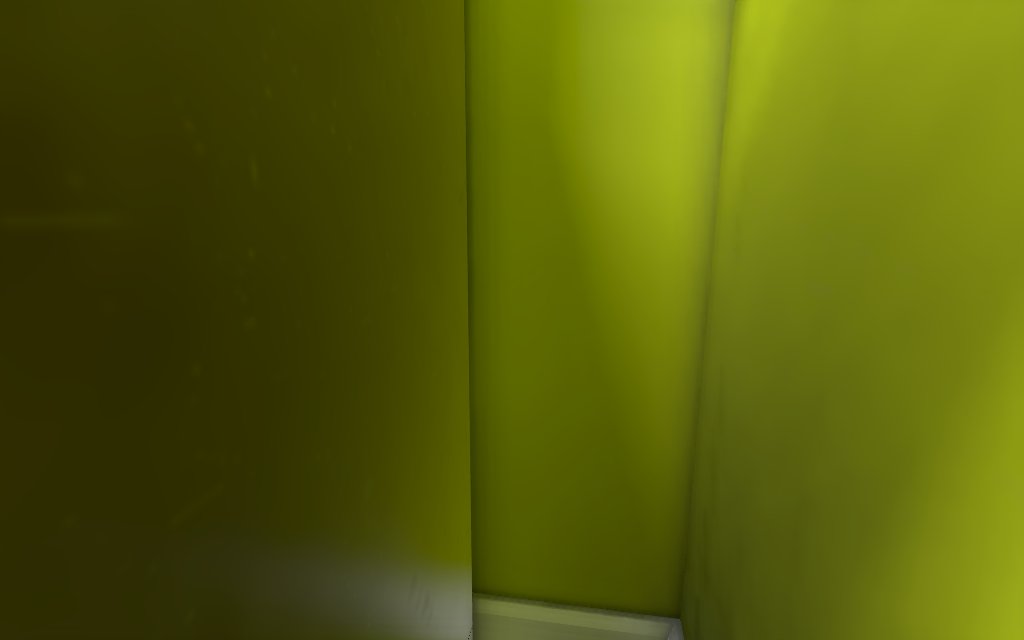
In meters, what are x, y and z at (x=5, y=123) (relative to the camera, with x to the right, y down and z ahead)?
(-0.105, -0.041, 0.103)

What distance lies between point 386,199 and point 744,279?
10.17 inches

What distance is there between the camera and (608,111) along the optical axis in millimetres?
450

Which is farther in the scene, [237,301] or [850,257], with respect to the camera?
[850,257]

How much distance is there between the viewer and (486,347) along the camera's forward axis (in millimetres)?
516

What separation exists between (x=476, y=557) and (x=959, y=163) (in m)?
0.559

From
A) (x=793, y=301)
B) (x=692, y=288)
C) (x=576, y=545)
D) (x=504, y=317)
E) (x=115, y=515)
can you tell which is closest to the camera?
(x=115, y=515)

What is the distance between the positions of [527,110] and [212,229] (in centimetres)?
36.3

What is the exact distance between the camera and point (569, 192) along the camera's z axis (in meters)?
0.471

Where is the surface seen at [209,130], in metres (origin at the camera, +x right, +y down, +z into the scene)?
(-0.096, -0.060, 0.156)

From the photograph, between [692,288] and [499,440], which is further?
[499,440]

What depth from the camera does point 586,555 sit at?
547 mm

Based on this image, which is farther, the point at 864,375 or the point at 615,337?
the point at 615,337

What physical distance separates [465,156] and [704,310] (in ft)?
0.887

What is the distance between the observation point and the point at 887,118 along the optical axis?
0.190 m

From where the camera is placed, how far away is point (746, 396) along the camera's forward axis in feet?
1.137

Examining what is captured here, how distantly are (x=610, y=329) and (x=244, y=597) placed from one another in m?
0.379

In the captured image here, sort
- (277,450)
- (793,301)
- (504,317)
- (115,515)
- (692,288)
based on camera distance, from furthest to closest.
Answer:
(504,317) > (692,288) > (793,301) > (277,450) > (115,515)

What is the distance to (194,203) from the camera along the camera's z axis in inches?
5.97

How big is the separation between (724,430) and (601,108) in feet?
0.990

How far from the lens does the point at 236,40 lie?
0.546 ft

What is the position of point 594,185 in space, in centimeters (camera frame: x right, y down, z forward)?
(7.8, -12.7, 46.6)

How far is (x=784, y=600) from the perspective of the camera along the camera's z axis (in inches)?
10.58
